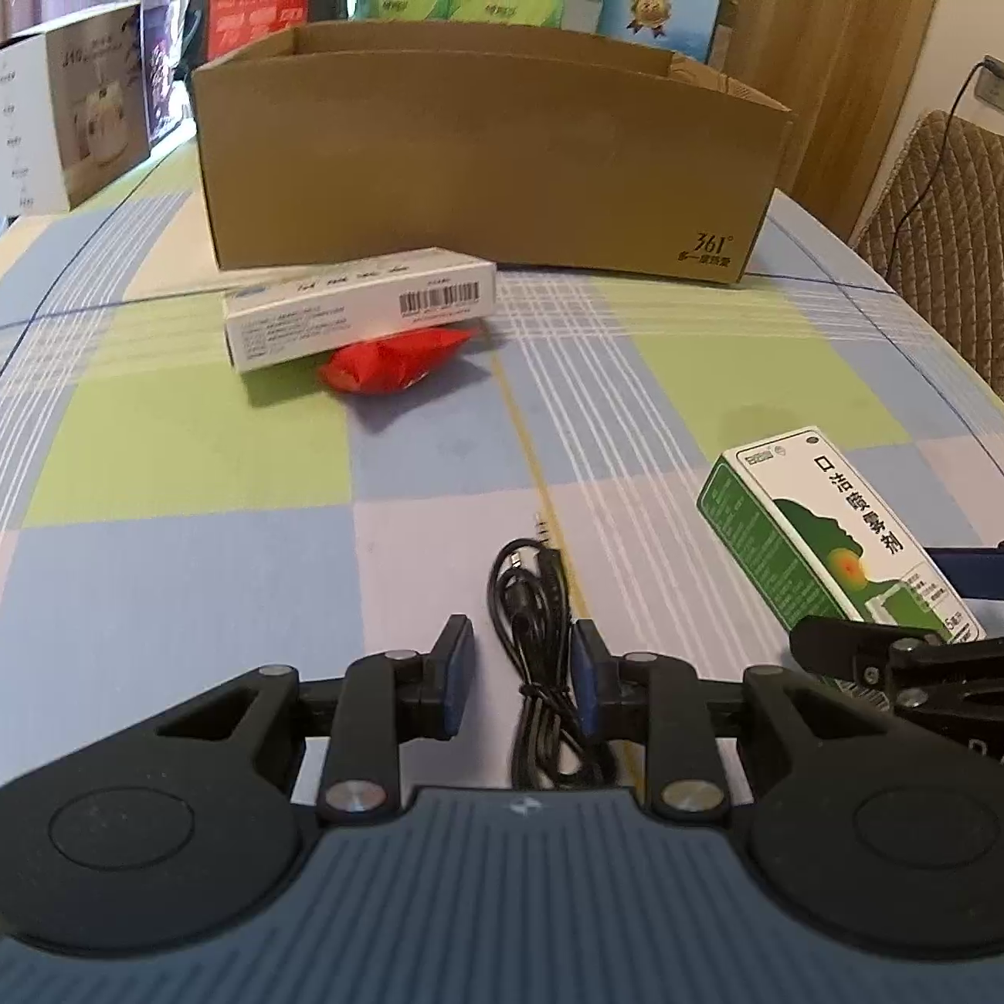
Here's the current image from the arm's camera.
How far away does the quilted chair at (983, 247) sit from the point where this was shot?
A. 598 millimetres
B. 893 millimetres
A. 598 millimetres
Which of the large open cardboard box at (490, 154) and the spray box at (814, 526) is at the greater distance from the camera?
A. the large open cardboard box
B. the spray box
A. the large open cardboard box
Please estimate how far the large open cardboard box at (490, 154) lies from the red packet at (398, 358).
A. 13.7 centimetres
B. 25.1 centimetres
A. 13.7 centimetres
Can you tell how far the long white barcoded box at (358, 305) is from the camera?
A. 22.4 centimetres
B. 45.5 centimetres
A. 22.4 centimetres
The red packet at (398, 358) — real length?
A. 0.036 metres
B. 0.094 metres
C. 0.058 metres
C. 0.058 metres
